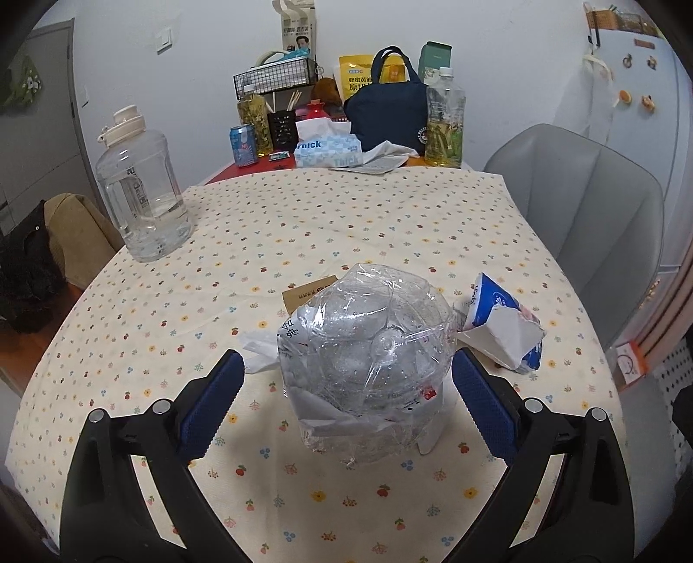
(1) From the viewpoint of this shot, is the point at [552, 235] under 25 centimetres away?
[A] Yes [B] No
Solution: [B] No
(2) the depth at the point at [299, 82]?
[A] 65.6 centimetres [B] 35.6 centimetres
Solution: [A] 65.6 centimetres
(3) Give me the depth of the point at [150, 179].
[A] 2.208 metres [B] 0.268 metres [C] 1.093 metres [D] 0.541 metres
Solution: [B] 0.268 metres
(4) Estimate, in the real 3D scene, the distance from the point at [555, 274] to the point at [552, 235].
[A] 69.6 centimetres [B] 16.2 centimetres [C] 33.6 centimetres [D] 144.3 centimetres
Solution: [C] 33.6 centimetres
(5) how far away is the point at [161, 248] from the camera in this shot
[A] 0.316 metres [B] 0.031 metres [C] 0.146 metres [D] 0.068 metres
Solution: [A] 0.316 metres
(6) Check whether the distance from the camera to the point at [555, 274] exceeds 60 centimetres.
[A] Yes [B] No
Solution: [B] No
